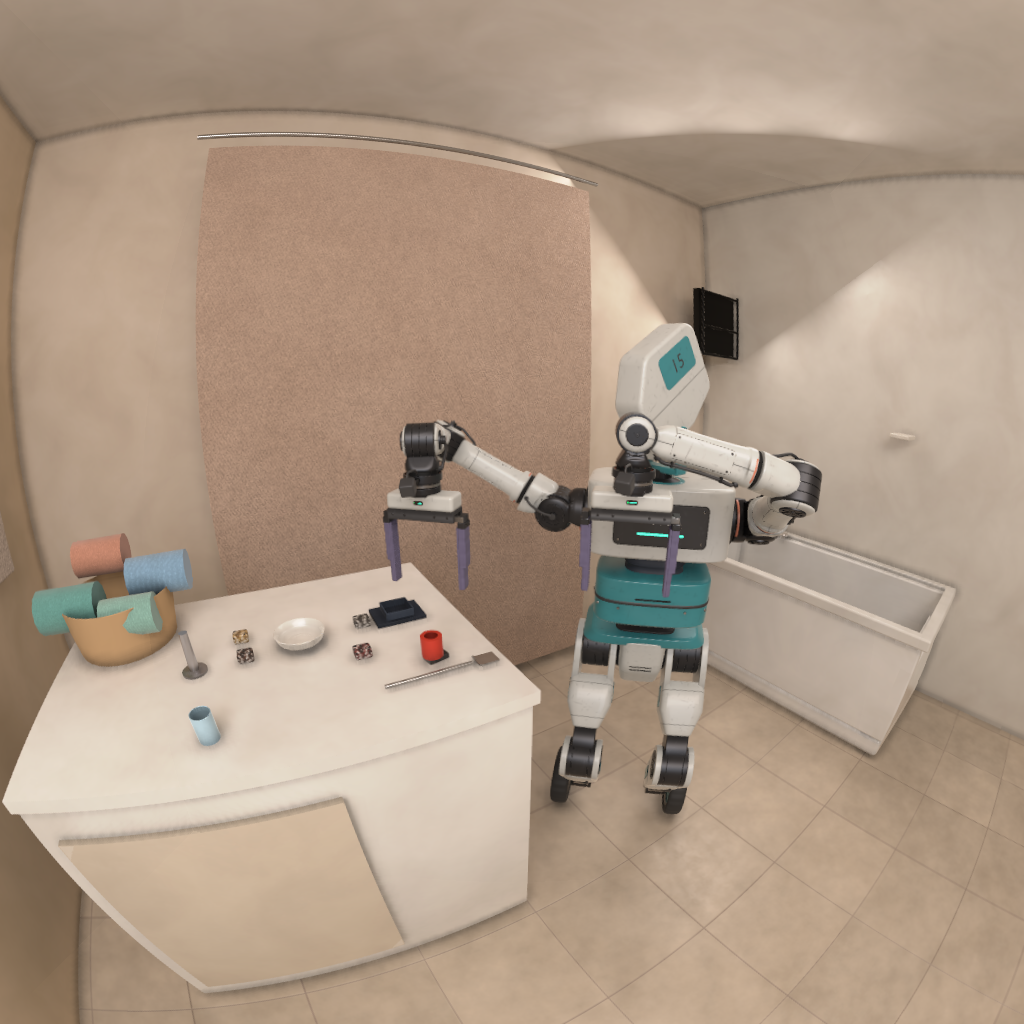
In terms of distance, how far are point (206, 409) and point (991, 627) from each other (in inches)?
133.41

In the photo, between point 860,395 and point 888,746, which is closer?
point 888,746

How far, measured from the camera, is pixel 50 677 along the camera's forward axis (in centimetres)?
108.2

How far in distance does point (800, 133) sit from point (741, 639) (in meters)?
2.37

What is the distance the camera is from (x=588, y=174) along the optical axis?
2.00 meters

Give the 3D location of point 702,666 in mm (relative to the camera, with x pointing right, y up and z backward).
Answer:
(524, -425, -1177)

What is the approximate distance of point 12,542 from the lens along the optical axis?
0.99 metres

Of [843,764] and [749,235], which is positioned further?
[749,235]

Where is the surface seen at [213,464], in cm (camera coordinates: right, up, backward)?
(-99.8, 15.9, -135.2)

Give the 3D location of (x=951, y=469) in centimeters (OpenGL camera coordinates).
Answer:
(205.1, 19.8, -151.4)

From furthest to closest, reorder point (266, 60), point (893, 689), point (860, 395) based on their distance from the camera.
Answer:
point (860, 395)
point (893, 689)
point (266, 60)

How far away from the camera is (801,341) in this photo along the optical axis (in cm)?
212.8

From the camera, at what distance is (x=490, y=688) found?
82.1 cm

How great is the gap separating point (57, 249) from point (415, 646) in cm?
195.3

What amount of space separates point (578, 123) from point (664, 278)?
1.09m

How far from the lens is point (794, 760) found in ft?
4.88

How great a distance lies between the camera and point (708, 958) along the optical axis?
2.583 feet

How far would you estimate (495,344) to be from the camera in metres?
1.77

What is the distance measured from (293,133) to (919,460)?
297.7cm

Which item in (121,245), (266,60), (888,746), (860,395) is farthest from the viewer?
(860,395)

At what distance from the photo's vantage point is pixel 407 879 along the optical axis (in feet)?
2.60

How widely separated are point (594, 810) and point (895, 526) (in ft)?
6.39
